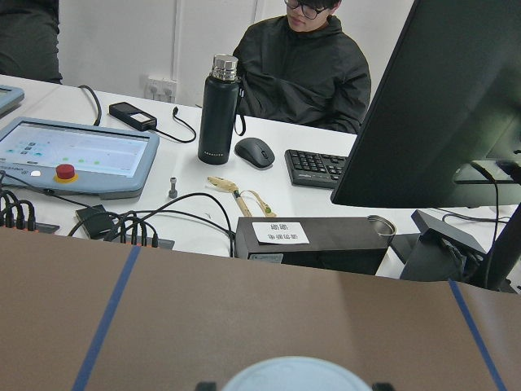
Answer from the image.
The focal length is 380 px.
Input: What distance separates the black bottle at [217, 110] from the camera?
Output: Around 0.760 m.
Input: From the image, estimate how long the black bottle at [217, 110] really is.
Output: I'd say 0.229 m.
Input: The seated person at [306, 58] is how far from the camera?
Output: The seated person at [306, 58] sits about 1.333 m away.
